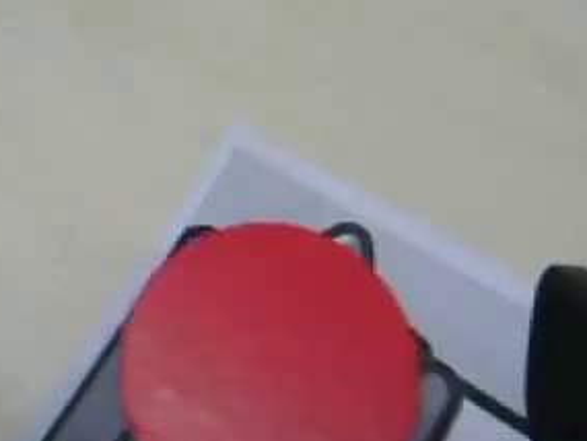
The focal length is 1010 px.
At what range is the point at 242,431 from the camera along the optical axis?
115mm

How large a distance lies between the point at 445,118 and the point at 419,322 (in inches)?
1.49

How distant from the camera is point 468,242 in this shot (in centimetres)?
17.9

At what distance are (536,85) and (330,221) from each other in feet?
0.15

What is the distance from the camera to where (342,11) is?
19.5cm

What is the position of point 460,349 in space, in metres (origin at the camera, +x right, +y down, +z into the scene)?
(0.027, 0.021, 0.173)

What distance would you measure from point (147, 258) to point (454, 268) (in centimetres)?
5.3

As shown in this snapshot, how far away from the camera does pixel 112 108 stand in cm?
18.9

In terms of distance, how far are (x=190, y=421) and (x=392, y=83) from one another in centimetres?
9.3

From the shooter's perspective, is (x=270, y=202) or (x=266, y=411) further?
(x=270, y=202)

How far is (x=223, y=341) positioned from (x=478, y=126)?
85 mm

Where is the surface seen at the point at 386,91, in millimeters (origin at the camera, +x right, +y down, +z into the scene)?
(17, -24, 189)

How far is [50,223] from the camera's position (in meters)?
0.18

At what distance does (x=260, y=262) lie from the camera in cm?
12.2

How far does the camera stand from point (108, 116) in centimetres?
18.9

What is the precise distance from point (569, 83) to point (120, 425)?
0.327ft

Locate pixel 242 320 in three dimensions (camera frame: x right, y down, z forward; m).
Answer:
(-0.006, 0.012, 0.120)

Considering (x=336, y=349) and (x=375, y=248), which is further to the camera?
(x=375, y=248)

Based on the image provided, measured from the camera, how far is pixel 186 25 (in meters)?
0.20

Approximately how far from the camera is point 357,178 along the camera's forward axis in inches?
7.23

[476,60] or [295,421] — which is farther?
[476,60]
